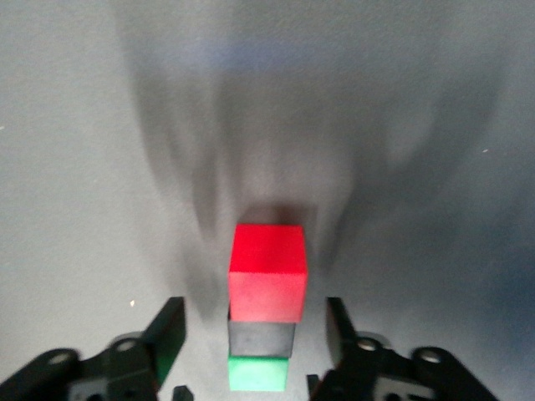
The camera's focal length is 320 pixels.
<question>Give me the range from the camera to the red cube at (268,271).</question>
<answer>5.3 inches</answer>
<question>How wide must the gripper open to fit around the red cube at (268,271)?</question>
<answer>1.3 inches</answer>
